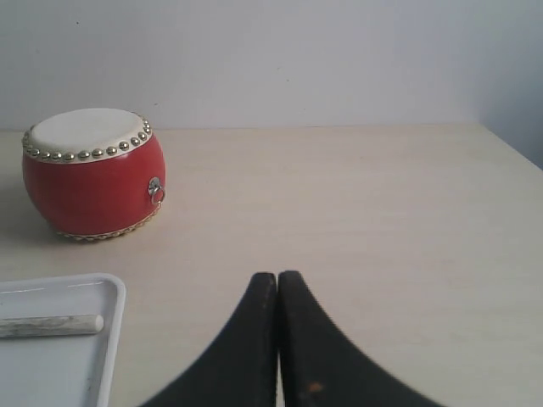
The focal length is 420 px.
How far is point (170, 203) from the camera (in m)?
0.500
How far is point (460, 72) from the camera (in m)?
0.671
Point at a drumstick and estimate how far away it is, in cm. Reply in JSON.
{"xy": [70, 324], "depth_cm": 33.4}
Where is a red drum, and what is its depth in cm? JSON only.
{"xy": [95, 167], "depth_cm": 38.8}
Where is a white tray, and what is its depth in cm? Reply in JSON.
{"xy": [59, 370], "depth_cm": 30.7}
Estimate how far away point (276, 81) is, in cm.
66.0
